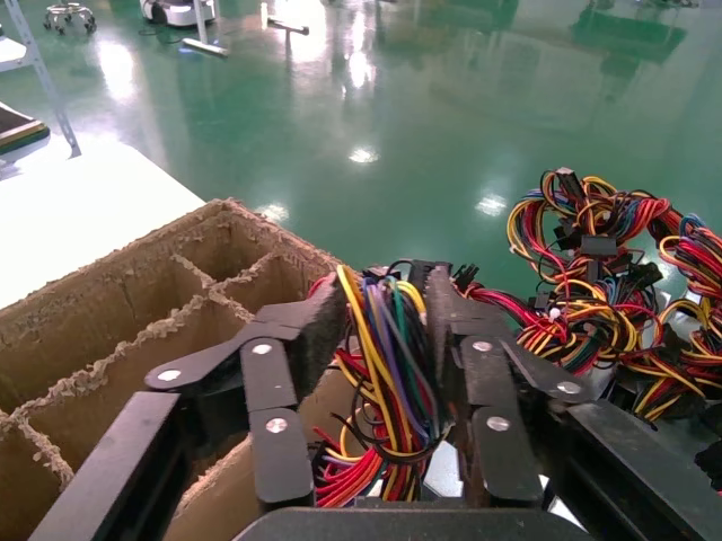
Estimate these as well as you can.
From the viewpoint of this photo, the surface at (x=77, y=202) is 1.04 meters away.
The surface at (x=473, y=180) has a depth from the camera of 2.44 meters.
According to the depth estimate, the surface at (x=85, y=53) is 3.77 meters from the camera.
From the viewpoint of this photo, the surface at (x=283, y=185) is 2.41 meters away.
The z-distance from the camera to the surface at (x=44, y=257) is 0.91 meters.
